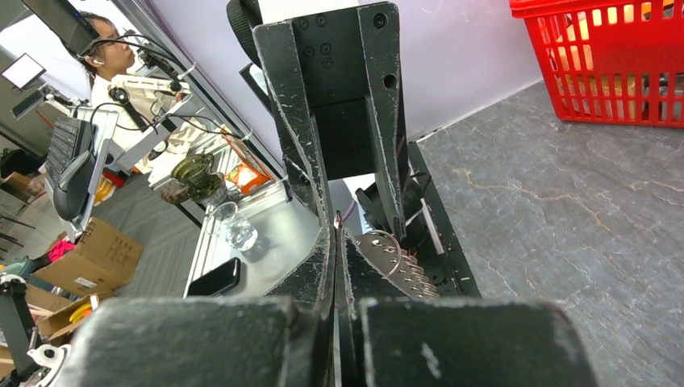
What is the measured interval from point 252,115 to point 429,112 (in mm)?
392

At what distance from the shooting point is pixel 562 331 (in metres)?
0.031

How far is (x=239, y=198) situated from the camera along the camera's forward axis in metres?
0.950

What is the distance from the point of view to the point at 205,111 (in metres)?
0.713

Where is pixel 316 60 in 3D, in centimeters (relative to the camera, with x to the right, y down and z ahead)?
(-1.3, -7.3, 19.0)

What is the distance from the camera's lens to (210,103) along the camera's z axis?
704 millimetres

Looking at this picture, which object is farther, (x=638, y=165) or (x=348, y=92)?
(x=638, y=165)

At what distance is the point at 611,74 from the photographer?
18.47 inches

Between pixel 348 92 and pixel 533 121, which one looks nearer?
pixel 348 92

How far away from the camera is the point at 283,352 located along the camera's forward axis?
36 millimetres

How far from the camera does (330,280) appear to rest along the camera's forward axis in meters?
0.088

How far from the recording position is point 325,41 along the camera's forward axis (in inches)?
7.30

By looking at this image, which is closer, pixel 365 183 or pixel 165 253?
pixel 365 183

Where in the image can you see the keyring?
(399, 270)

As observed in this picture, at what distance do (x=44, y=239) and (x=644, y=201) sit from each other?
4.602 m

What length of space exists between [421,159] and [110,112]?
1.788ft

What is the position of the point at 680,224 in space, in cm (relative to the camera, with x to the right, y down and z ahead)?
(40.9, 3.6, 41.5)

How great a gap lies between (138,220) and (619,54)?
12.196 ft
